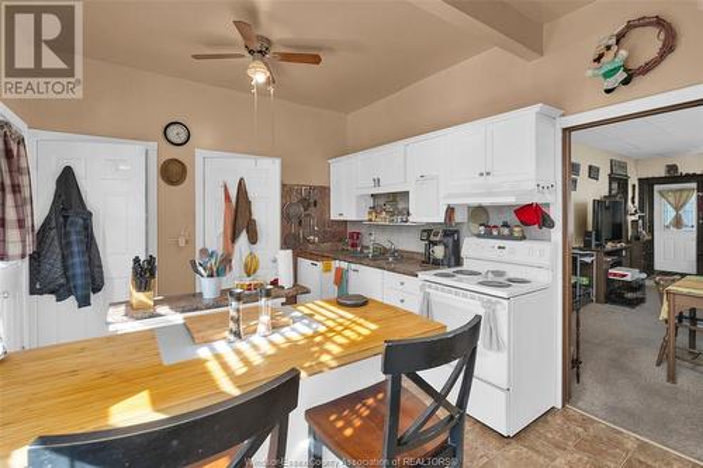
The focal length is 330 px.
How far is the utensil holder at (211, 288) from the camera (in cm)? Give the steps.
Endpoints: (210, 276), (210, 299)
Real span ≈ 13.4 cm
Apparent span = 299 - 276 = 23 px
Depth = focal length × real span / apparent span = 330 × 13.4 / 23 = 192.3 cm
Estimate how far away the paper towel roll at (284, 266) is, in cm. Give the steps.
Endpoints: (284, 249), (286, 288)
Real span ≈ 25.2 cm
Apparent span = √((286 - 284)² + (288 - 249)²) = 39 px
Depth = focal length × real span / apparent span = 330 × 25.2 / 39 = 213.2 cm
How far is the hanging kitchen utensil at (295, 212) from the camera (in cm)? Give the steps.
Endpoints: (295, 201), (295, 224)
Real span ≈ 29.5 cm
Apparent span = 224 - 201 = 23 px
Depth = focal length × real span / apparent span = 330 × 29.5 / 23 = 423.3 cm
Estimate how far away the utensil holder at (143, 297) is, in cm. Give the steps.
Endpoints: (133, 280), (133, 310)
Real span ≈ 16.1 cm
Apparent span = 310 - 280 = 30 px
Depth = focal length × real span / apparent span = 330 × 16.1 / 30 = 177.1 cm
